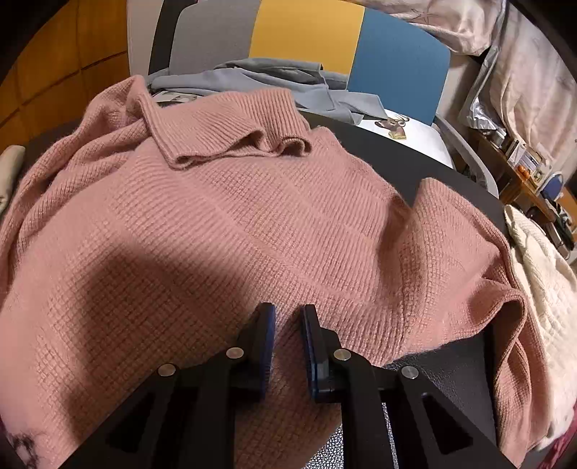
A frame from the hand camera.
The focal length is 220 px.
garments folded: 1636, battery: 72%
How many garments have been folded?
1636 garments have been folded.
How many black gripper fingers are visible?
Two
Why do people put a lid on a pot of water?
A lid traps heat so the water boils faster.
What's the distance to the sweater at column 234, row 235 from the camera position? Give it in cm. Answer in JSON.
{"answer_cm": 12.0}
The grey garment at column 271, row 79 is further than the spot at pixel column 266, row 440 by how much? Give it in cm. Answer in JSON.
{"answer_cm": 46.6}
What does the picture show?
A pink knit garment is spread over a dark surface in front of a robot gripper, with other fabrics and a chair-like panel of grey, yellow and blue behind it.
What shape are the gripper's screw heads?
Round
